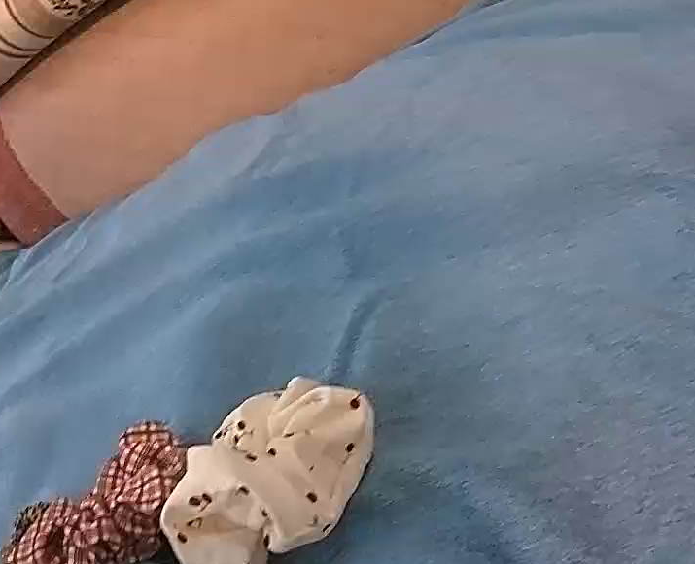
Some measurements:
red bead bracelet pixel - no red bead bracelet visible
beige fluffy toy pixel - no beige fluffy toy visible
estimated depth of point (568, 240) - 25 cm
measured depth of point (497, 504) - 18 cm
